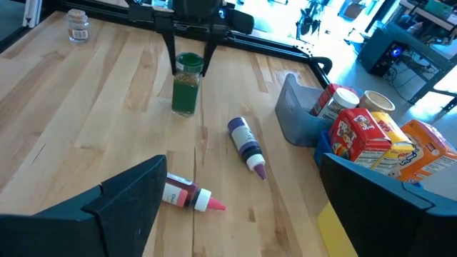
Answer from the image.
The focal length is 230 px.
Suppose two copies of the yellow bin at pixel x=330, y=223 slid sideways at the same speed in opposite directions. Which way, right or left, is the one that exits the photo last going? -> left
In top-left-origin pixel coordinates, is the y of the green jar minus the y of the red-capped bottle at pixel x=183, y=193 positive or negative? -> negative
